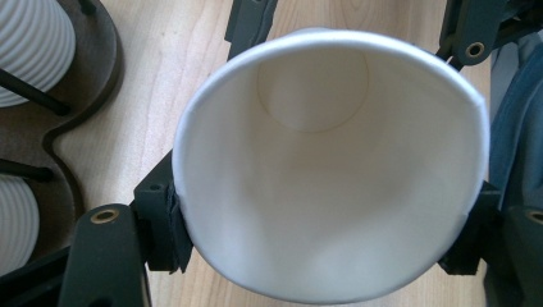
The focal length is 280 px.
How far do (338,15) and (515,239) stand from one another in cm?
20.1

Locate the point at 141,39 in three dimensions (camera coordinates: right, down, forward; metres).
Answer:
(-0.086, -0.076, 0.182)

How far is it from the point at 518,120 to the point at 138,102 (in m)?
0.286

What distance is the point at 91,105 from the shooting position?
6.29 inches

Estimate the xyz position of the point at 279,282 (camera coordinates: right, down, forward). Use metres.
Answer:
(0.002, 0.037, 0.080)

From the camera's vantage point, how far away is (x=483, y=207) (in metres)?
0.063

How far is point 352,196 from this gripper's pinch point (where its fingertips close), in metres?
0.028

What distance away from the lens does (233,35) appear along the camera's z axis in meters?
0.103

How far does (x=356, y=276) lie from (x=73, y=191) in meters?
0.153

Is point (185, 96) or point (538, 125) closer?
point (185, 96)

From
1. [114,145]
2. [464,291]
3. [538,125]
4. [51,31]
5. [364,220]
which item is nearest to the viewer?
[364,220]

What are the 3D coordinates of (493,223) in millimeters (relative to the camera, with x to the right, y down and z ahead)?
(51, 16, 63)

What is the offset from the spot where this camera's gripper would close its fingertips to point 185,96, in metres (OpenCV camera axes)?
(-0.066, -0.039, 0.068)

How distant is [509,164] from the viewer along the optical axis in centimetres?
21.6

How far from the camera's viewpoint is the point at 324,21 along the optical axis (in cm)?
20.9

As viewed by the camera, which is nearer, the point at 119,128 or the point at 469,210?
the point at 469,210

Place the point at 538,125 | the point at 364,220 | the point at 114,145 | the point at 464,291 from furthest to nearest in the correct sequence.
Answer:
the point at 538,125 → the point at 464,291 → the point at 114,145 → the point at 364,220

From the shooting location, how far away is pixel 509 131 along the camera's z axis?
8.81 inches

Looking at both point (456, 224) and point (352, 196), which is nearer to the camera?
point (456, 224)

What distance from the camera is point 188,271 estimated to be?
16.2 centimetres

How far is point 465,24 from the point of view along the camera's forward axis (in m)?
0.087

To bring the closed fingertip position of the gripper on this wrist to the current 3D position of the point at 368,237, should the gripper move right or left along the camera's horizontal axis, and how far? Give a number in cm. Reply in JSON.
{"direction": "right", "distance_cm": 1.9}

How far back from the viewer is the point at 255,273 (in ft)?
0.260

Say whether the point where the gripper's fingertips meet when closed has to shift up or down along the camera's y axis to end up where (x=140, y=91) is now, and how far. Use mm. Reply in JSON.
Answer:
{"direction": "up", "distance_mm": 41}

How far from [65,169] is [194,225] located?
0.419ft

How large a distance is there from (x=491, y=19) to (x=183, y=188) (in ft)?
0.340

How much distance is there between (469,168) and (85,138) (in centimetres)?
18.7
